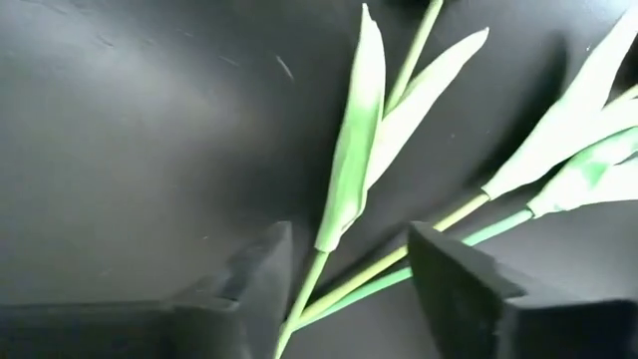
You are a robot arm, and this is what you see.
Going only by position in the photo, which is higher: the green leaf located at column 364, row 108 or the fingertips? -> the green leaf located at column 364, row 108
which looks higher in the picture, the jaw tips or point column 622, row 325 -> the jaw tips
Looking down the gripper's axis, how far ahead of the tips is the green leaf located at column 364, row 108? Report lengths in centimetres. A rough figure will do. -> 3 cm
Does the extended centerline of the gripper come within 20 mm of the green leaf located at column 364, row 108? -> no
